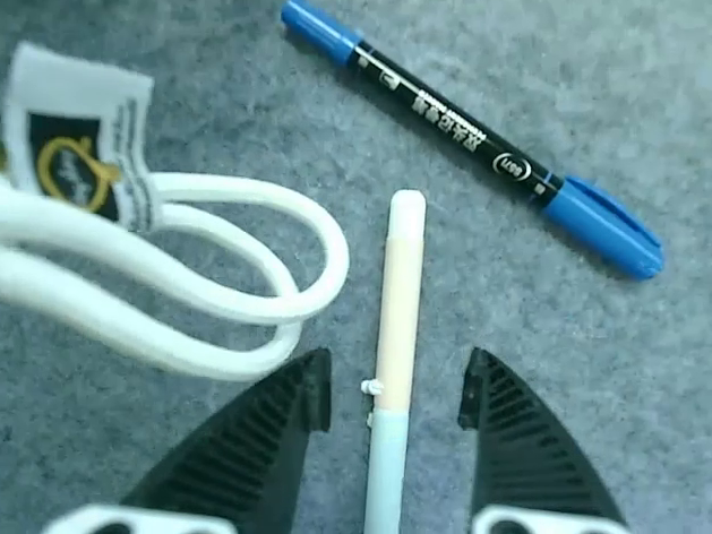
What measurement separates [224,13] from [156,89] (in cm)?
3.3

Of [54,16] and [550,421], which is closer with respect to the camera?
[550,421]

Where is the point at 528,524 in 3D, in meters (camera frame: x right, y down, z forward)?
(0.025, 0.037, 0.073)

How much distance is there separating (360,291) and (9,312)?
12.2 centimetres

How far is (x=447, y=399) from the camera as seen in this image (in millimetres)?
172

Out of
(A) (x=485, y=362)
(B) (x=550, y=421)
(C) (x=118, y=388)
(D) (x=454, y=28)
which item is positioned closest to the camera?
(B) (x=550, y=421)

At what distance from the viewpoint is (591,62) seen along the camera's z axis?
0.157 metres

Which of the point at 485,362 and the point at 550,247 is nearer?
the point at 485,362

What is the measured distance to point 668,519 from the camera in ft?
0.565

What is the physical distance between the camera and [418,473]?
17.6 centimetres

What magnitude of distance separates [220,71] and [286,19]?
0.089ft

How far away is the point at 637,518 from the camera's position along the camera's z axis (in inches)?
6.80

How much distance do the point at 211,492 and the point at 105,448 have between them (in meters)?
0.124

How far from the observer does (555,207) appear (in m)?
0.154

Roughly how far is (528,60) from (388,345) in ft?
0.326

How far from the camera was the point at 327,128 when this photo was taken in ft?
0.541

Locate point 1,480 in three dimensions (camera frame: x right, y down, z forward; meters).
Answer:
(-0.130, 0.078, 0.188)

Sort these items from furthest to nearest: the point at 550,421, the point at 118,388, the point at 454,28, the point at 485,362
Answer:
1. the point at 118,388
2. the point at 454,28
3. the point at 485,362
4. the point at 550,421

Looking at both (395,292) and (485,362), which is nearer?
(485,362)

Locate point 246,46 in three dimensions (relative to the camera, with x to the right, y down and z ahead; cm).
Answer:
(-3.5, -7.0, 16.4)

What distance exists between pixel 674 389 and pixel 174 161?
0.181 m

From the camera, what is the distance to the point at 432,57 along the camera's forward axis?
0.161m

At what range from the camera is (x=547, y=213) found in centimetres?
15.7
